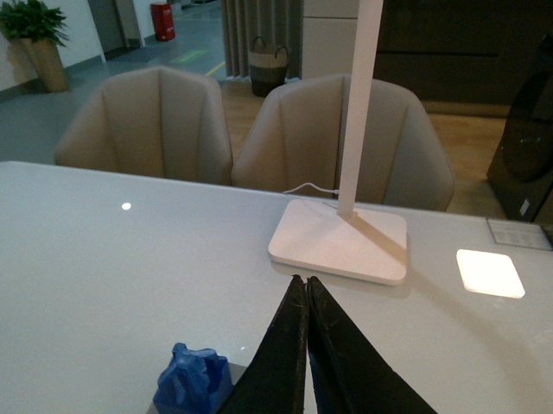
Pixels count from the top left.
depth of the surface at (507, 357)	42.3 centimeters.
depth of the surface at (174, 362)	23.6 centimeters.
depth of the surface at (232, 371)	32.3 centimeters.
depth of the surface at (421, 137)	73.5 centimeters.
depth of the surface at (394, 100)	76.1 centimeters.
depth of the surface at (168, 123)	91.3 centimeters.
